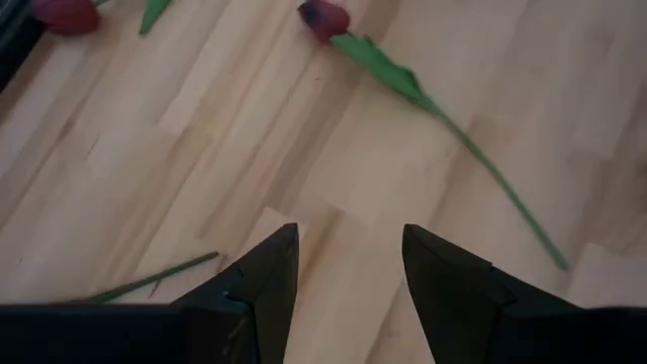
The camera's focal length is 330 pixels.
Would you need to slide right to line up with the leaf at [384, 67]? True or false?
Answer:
True.
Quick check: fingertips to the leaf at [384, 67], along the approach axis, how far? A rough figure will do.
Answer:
22cm.
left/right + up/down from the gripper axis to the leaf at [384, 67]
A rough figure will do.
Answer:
4cm to the right; 5cm up.
